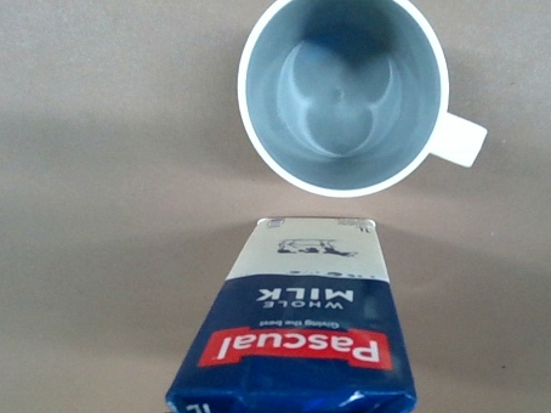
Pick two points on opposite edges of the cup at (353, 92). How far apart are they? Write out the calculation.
True span ≈ 8.2 cm
Endpoints: (252, 145), (440, 47)
Span in the image = sqrt((440 - 252)^2 + (145 - 47)^2) = 212 px
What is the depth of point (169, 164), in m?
0.289
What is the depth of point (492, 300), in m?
0.319
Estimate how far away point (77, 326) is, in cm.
32.8
